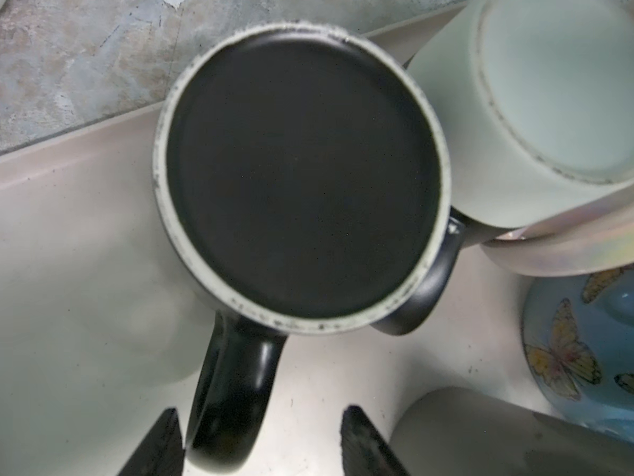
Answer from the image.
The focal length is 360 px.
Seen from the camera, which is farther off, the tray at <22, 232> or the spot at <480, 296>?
The spot at <480, 296>.
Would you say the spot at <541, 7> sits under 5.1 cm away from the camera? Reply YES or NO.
NO.
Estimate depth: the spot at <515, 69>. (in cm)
11.0 cm.
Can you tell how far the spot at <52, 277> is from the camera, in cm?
14.8 cm.
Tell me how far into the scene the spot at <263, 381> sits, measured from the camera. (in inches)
3.7 in.
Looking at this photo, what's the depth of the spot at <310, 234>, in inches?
3.5 in.
